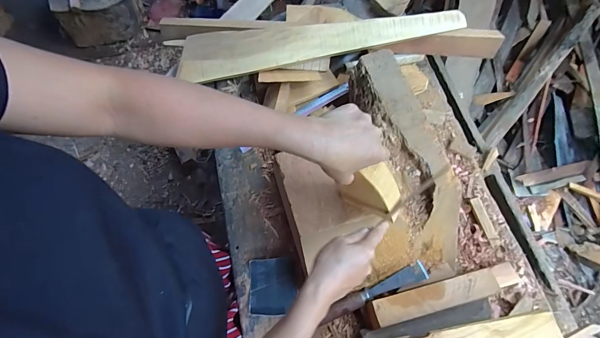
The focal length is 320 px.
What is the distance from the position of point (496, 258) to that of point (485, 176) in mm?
223

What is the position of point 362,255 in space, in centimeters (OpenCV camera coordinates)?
(8.1, 11.3, 41.9)

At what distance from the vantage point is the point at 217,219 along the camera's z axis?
134.8 cm

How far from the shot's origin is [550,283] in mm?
753

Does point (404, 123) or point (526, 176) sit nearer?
point (404, 123)

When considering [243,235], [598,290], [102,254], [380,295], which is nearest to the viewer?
[102,254]

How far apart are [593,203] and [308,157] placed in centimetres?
158.2

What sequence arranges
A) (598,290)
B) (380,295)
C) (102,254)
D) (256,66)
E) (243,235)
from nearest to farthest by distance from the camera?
(102,254), (380,295), (243,235), (256,66), (598,290)

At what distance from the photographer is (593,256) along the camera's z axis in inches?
49.06

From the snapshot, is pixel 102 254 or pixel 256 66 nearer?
pixel 102 254

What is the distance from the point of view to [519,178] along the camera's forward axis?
134.2 cm

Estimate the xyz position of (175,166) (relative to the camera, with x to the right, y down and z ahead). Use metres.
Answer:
(-0.578, -0.012, 1.442)

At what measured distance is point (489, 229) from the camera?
0.722 meters

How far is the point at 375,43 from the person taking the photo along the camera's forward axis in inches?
30.06

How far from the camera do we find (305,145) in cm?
32.8

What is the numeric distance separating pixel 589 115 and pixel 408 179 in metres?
1.366

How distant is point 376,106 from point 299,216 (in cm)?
28.7

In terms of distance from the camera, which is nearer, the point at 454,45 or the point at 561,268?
the point at 454,45

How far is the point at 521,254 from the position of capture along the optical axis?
0.732 metres

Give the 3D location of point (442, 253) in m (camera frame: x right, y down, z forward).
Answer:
(0.295, 0.177, 0.673)

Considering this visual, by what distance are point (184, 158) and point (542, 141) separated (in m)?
1.671

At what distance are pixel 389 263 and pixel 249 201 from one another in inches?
13.06

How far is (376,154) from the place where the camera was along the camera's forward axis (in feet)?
1.280
